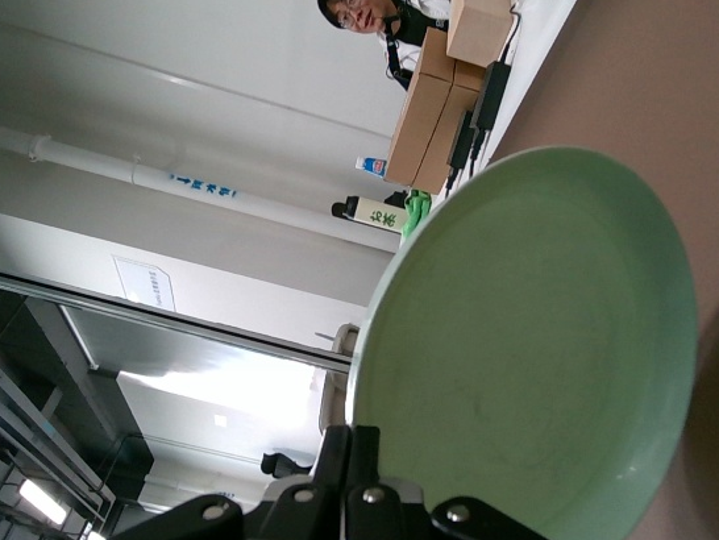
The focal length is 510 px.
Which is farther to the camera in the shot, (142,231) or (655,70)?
(142,231)

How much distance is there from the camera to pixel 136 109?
9.480 ft

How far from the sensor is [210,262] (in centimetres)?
282.4

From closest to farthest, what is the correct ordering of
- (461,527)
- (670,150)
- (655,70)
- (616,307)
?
(461,527) < (616,307) < (670,150) < (655,70)

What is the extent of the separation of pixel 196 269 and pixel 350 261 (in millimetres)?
852

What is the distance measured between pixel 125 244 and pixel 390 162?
214.6 centimetres

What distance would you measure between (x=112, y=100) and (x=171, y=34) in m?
0.603

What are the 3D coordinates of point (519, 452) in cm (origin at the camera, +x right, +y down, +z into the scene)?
(6.5, 7.4, 20.5)

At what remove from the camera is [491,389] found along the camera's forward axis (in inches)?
7.77

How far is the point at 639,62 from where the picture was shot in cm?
36.8

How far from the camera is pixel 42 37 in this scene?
8.795ft

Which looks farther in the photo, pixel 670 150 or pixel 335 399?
pixel 335 399

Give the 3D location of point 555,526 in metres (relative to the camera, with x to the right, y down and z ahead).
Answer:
(0.081, 0.106, 0.208)

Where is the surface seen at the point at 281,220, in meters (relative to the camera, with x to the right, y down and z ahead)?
(-0.445, -0.282, 2.939)

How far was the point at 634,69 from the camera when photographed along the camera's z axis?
0.372 metres

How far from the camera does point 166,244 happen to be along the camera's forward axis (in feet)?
9.329

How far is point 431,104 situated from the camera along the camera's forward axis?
994mm

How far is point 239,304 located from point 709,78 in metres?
2.900

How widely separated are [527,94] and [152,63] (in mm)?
2538

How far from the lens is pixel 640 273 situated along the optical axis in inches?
8.13

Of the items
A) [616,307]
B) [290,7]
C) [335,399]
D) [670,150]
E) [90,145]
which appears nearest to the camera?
[616,307]

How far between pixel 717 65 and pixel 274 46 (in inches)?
97.70
